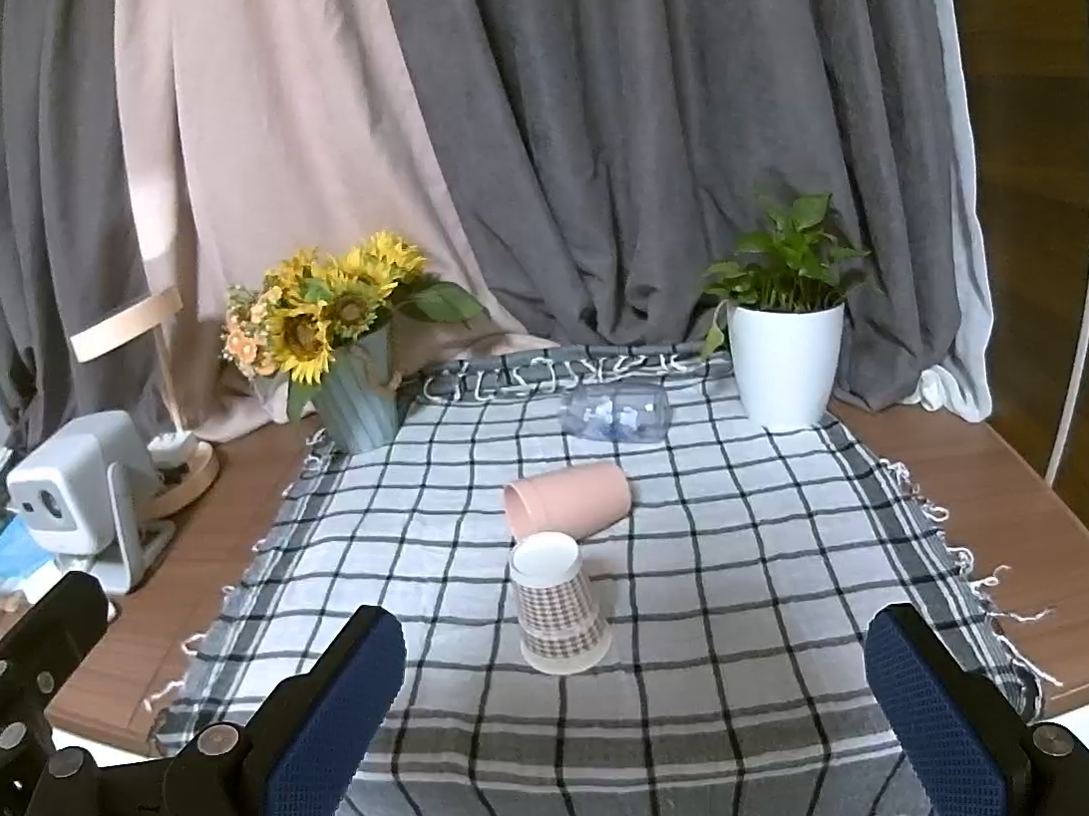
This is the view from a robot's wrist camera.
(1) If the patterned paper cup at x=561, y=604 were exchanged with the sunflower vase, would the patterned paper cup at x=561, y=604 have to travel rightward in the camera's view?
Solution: no
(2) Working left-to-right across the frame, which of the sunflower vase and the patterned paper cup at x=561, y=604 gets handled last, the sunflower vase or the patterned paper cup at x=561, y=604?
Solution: the patterned paper cup
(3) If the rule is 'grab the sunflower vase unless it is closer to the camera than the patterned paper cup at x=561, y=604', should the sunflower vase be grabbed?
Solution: yes
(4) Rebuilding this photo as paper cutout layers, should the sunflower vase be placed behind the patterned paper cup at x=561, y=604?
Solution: yes
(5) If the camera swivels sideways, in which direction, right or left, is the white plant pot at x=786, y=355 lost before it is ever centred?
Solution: left
